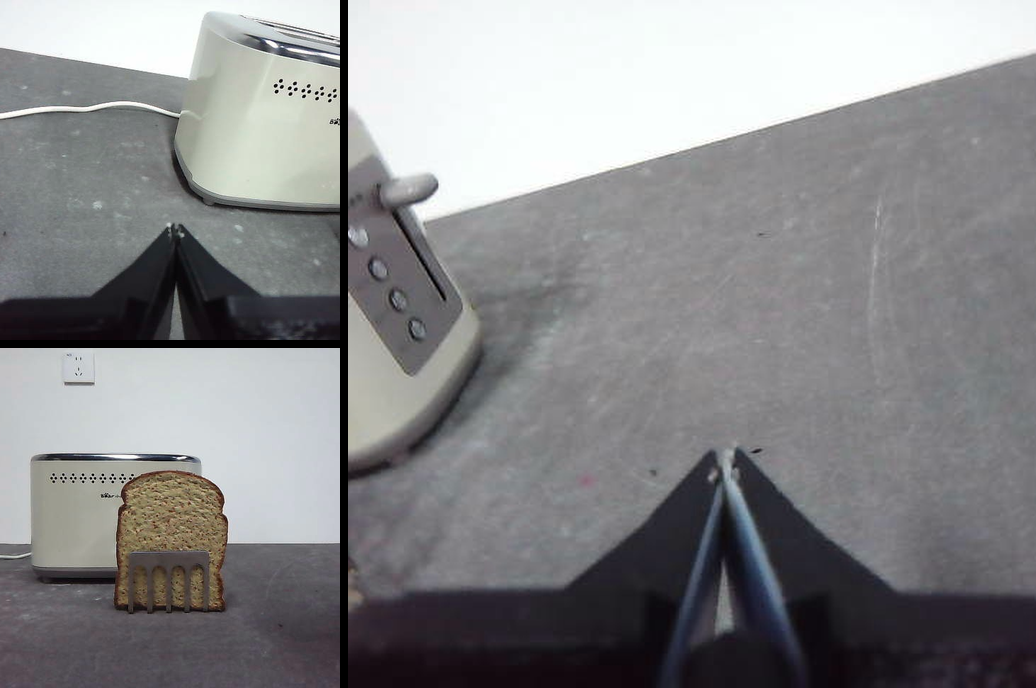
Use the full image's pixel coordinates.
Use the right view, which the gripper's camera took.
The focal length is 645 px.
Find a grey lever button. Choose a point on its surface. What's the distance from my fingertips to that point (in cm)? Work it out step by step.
Where the fingertips would meet: at (729, 497), depth ≈ 12.3 cm
Grey lever button: at (410, 187), depth ≈ 37.2 cm
Forward = object depth - fingertip depth = 37.2 - 12.3 = 24.9 cm
Right of the fingertips ≈ -18.1 cm
Down from the fingertips ≈ -11.7 cm
Straight-line distance = √(forward² + right² + down²) = √(24.9² + (-18.1)² + (-11.7)²) = 32.9 cm
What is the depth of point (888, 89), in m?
0.71
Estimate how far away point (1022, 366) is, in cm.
30.6
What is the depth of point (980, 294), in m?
0.36
